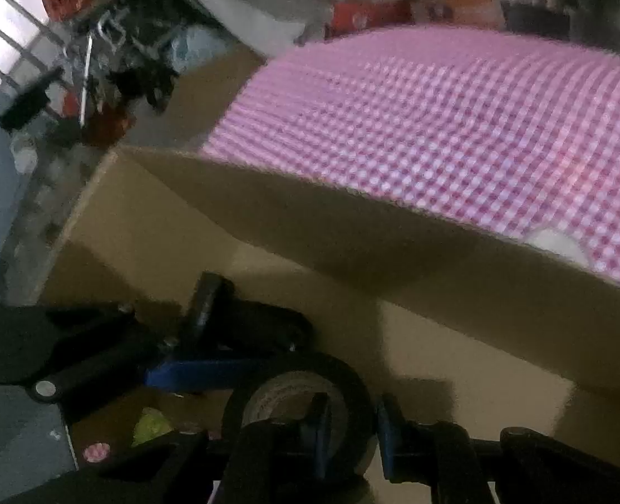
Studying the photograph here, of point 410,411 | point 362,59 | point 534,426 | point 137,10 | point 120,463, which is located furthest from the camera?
point 137,10

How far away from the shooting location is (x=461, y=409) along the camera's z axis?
0.549 feet

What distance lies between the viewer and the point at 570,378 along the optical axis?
0.143 metres

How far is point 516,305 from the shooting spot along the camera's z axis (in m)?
0.111

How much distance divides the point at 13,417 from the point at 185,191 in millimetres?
143

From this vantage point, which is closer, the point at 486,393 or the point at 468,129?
the point at 486,393

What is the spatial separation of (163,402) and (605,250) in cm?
27.4

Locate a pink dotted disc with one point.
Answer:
(96, 452)

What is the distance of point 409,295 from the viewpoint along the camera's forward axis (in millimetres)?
173

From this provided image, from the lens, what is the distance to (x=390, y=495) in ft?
0.541

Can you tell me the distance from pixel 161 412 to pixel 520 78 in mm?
316

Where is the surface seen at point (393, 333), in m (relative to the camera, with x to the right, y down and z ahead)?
(0.041, 0.040, 0.199)

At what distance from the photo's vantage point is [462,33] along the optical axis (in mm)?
289

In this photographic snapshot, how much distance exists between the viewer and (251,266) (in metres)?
0.262

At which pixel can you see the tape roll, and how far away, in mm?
(318, 363), 163 mm

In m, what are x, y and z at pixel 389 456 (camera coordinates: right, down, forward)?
(0.018, 0.048, 0.088)

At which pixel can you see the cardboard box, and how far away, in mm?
(146, 235), 225 mm

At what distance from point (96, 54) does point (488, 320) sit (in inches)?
58.54

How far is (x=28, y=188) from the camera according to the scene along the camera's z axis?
1.708 m
